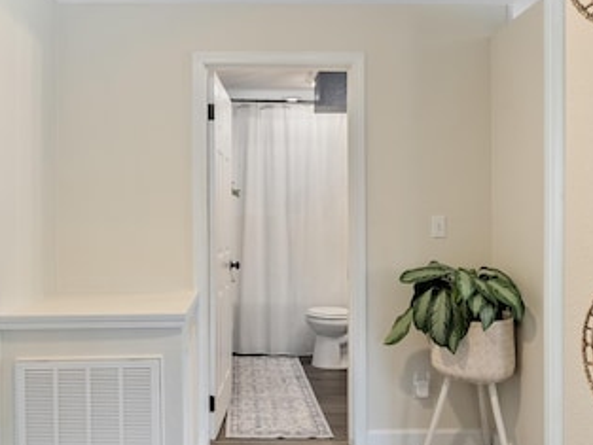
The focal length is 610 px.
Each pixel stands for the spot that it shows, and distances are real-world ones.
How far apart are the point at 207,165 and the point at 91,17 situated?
3.14 feet

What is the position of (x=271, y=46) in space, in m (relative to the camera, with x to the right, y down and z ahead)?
(-0.14, -0.91, 3.13)

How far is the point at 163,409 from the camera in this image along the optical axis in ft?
7.58

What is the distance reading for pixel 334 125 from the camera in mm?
5334

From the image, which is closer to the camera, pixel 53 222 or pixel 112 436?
pixel 112 436

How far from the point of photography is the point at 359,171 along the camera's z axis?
10.5 feet

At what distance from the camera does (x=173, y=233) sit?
122 inches

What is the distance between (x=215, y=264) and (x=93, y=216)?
0.68 metres

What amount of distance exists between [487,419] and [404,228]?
3.52 feet

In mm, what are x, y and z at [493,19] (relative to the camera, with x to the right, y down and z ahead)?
(1009, -1052, 3266)

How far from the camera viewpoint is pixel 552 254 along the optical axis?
2.73m

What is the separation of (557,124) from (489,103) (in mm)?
594

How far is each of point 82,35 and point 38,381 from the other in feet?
5.78

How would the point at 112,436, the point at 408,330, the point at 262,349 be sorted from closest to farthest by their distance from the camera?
1. the point at 112,436
2. the point at 408,330
3. the point at 262,349

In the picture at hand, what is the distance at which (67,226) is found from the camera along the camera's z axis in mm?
3018

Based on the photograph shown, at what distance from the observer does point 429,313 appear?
283 centimetres

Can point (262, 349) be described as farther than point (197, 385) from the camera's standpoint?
Yes

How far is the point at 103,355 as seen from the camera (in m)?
2.29

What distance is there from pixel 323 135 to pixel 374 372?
261 centimetres

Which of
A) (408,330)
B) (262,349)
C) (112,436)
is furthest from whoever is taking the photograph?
(262,349)

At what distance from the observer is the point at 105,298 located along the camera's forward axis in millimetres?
2842

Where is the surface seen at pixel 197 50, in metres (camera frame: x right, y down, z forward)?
(-0.52, -0.89, 3.09)

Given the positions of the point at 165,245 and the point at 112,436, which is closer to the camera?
the point at 112,436
